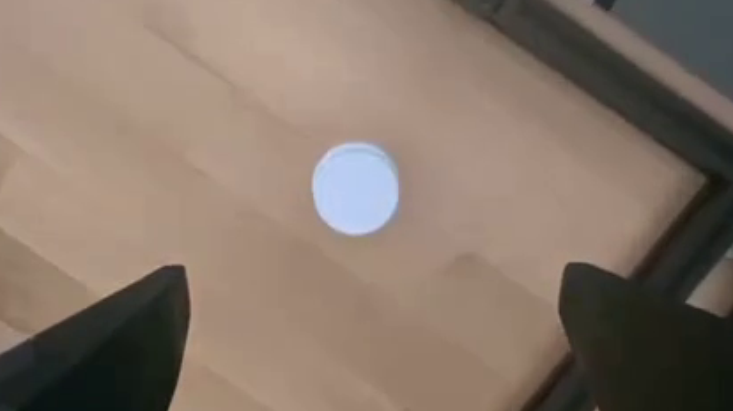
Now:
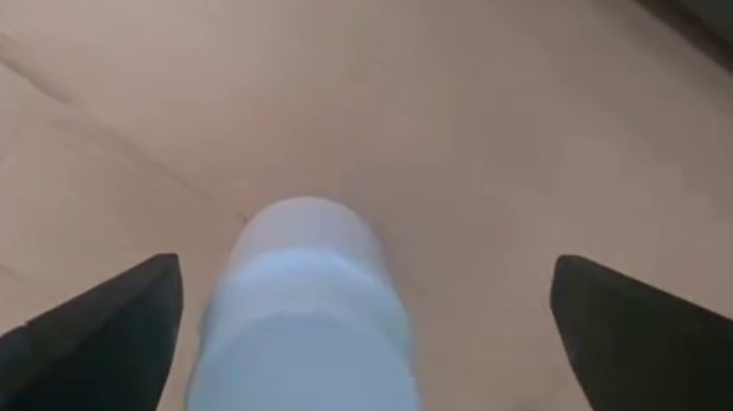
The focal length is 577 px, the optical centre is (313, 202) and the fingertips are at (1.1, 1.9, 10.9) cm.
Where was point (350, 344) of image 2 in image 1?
[375, 175]
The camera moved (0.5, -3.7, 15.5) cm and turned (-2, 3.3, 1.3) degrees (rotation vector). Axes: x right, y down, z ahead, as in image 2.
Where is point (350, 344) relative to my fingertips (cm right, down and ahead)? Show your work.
In image 1: (375, 175)
Lens distortion: small
Corrected for the turn = (375, 175) rotated by (2, -3.3, -1.3) degrees = (341, 154)
Parallax in y = 154 − 344 = -190 px
Pixels from centre = 154 − 202 = -48 px
Depth = (focal length × move down − pixels from centre × move ahead) ÷ parallax = (577 × (-3.7) − (-48) × 15.5) ÷ (-190) = (-2134.9 − (-744)) ÷ (-190) = -1390.9 ÷ (-190) = 7.3 cm
Right of the camera = (x − centre x) × depth ÷ focal length = (350 − 313) × 7.3 ÷ 577 = 0.5 cm
Down from the camera = (y − centre y) × depth ÷ focal length = (344 − 202) × 7.3 ÷ 577 = 1.8 cm
From the fingertips = (right, down, depth) − fingertips = (0.5, 1.8, 7.3) − (1.1, 1.9, 10.9) = (-0.6, -0.1, -3.6) cm
Between the fingers? maybe
